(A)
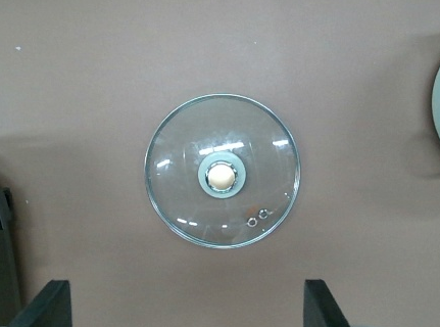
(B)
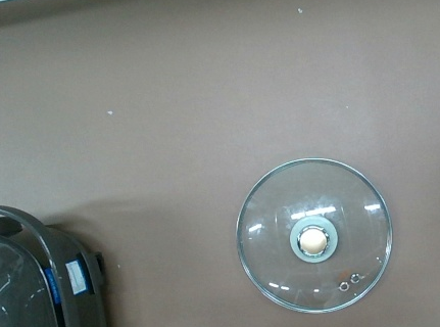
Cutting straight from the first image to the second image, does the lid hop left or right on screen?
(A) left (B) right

B

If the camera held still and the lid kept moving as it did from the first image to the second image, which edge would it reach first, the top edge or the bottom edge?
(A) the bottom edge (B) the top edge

A

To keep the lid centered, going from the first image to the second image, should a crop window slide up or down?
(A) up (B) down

B

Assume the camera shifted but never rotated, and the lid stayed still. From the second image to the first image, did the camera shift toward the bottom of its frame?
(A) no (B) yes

B

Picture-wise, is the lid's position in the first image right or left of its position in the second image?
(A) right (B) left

B

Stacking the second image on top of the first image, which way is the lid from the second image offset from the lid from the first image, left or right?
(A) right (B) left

A

